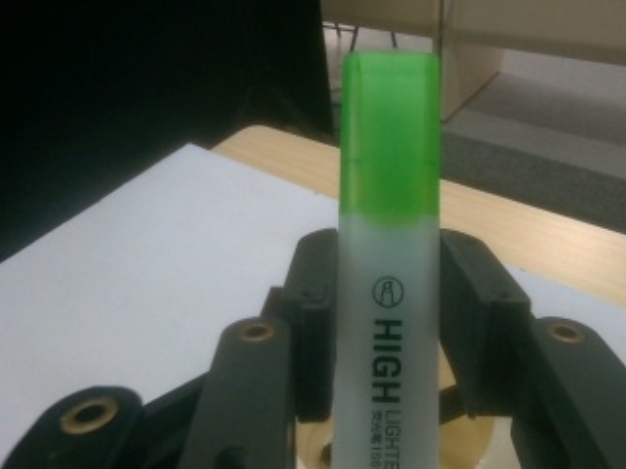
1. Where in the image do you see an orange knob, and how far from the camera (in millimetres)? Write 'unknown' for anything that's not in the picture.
unknown
2. Is the highlighter less than 200 millimeters from the camera? (yes/no)
Write 'unknown' for anything that's not in the picture.
yes
